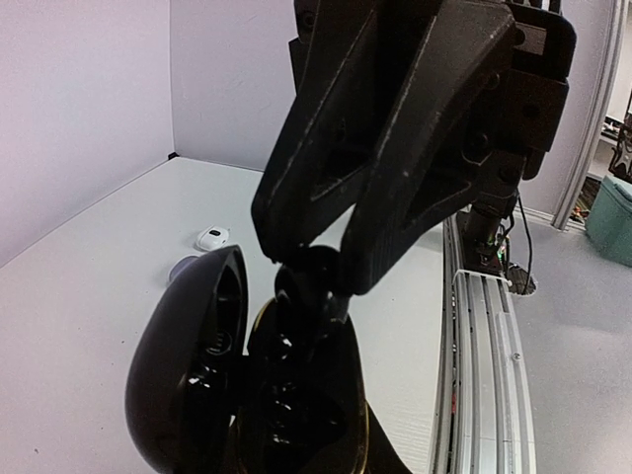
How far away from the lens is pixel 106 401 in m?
0.284

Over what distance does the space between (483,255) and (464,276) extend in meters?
0.070

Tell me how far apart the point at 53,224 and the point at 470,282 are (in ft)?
2.618

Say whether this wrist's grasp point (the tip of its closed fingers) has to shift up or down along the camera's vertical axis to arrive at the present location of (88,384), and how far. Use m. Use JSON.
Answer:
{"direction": "down", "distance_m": 0.120}

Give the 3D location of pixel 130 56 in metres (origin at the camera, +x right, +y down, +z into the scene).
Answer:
(-0.411, -0.407, 0.637)

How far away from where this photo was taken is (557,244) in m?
0.607

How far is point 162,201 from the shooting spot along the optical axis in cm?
65.5

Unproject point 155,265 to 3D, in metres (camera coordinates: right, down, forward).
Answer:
(-0.236, 0.053, 0.486)

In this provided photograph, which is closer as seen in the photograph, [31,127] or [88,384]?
[88,384]

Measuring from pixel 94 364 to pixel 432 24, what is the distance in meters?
0.431

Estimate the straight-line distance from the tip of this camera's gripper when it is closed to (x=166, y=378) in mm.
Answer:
54

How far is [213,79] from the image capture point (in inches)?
30.36

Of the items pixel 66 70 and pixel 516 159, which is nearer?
pixel 516 159

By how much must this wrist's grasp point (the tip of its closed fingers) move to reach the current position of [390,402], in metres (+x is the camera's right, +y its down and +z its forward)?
(0.090, 0.131, 0.229)

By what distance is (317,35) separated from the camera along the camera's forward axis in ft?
0.254

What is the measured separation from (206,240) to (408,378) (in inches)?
14.23

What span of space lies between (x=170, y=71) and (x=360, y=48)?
89.7 cm

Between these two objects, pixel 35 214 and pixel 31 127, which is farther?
pixel 35 214

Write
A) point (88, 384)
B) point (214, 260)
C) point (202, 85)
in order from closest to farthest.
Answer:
point (214, 260), point (88, 384), point (202, 85)

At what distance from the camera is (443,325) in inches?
16.72

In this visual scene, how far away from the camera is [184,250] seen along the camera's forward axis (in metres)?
0.526

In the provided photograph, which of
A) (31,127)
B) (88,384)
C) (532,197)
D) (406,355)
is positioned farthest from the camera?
(532,197)

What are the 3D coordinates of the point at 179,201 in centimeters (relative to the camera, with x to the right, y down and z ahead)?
(-26.4, -6.1, 66.1)

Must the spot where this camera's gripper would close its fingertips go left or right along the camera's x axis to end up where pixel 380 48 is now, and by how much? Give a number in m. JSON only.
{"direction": "right", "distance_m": 0.023}

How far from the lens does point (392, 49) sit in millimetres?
91

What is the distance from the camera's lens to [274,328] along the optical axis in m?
0.070

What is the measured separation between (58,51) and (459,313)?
2.714 ft
